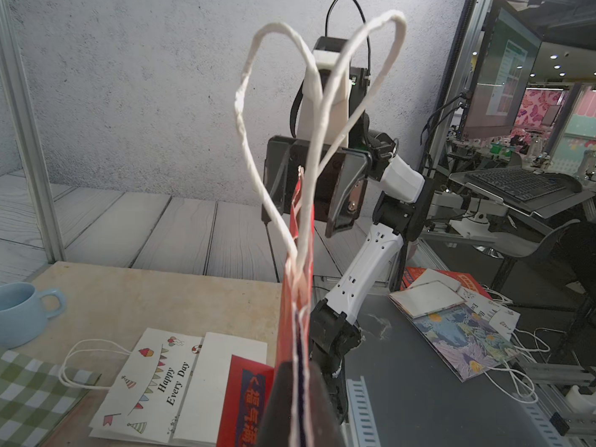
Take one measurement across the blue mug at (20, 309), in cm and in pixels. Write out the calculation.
Physical size ~ 11.3 cm
Edge pixels: (15, 282), (27, 341)
Apparent size = sqrt((27 - 15)**2 + (341 - 282)**2) = 60 px
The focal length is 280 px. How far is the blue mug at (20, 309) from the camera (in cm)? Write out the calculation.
Depth = focal length * physical size / apparent size = 280 * 11.3 / 60 = 52.7 cm
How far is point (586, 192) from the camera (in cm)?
72.6
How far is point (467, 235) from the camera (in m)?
1.24
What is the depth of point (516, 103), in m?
0.69
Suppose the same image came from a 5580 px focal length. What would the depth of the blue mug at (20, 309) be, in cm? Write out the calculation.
Depth = focal length * physical size / apparent size = 5580 * 11.3 / 60 = 1050.9 cm
